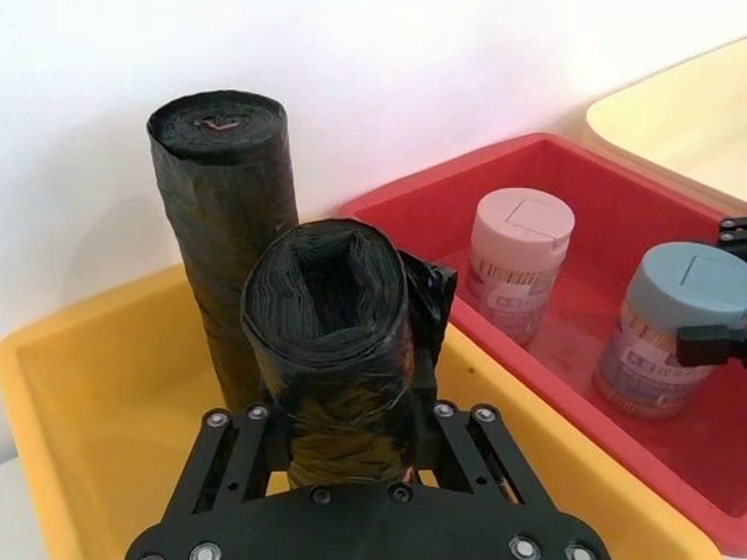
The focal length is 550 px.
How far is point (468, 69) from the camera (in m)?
0.32
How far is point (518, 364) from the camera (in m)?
0.23
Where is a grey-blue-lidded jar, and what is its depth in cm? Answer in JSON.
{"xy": [686, 285], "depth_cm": 24.1}
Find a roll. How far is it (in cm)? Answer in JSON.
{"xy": [219, 144], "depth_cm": 17.3}
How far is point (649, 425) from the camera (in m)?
0.28
